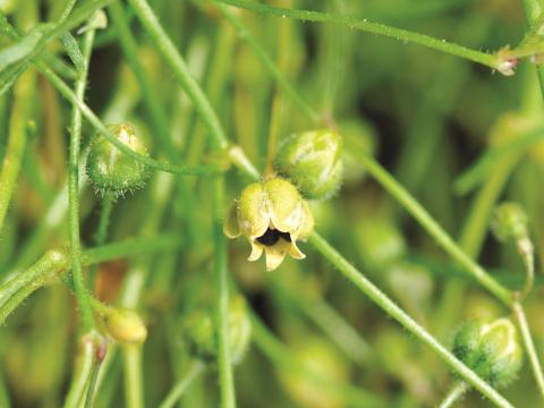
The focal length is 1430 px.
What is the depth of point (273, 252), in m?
0.084
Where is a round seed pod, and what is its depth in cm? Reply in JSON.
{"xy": [117, 162], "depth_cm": 8.3}
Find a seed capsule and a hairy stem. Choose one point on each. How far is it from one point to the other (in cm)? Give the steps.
Seed capsule: pixel (271, 220), depth ~ 8.3 cm
Hairy stem: pixel (75, 190), depth ~ 8.2 cm
Difference across the image ~ 1.1 cm
Depth difference = 8.3 - 8.2 = 0.1 cm
Straight-line distance = sqrt(difference across the image**2 + depth difference**2) = sqrt(1.1**2 + 0.1**2) = 1.1 cm
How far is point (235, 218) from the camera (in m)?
0.085
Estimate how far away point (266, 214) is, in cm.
8.3
